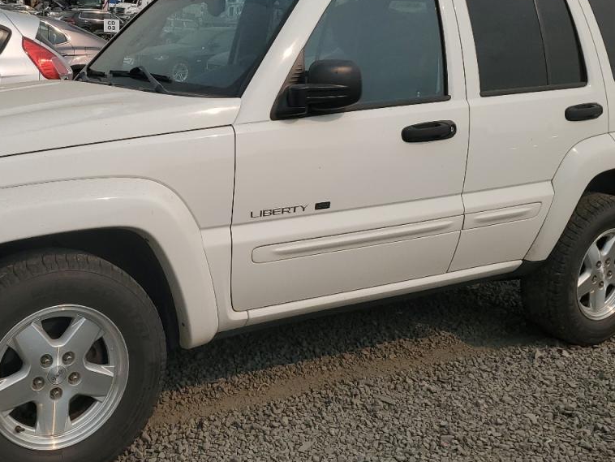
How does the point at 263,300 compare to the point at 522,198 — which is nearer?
the point at 263,300

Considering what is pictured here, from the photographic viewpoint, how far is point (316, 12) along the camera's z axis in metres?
3.20

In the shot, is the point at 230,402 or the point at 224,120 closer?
the point at 224,120

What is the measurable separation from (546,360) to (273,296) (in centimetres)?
165

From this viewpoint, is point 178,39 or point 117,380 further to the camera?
point 178,39

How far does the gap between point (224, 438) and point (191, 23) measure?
179 centimetres

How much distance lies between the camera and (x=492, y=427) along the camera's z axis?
3.47 metres

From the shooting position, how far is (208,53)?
3331 mm

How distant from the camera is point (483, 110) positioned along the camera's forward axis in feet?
11.8

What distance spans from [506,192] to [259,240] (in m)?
1.28

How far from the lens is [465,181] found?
360cm

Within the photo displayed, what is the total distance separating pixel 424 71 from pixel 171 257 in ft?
4.57

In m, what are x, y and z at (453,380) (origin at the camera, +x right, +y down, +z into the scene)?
(0.66, 0.68, 3.88)

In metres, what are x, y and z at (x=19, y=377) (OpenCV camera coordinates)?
(-0.95, 0.49, 2.68)

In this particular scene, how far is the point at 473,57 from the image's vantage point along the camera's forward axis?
360 centimetres

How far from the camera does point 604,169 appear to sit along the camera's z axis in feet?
13.3

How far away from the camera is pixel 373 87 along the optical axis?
3.35 meters

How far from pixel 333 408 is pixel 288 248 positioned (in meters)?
0.81

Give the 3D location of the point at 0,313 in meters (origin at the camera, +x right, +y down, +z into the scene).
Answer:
(-0.97, 0.26, 2.54)

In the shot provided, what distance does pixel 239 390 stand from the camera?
3658 millimetres

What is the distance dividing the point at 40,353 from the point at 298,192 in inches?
43.3
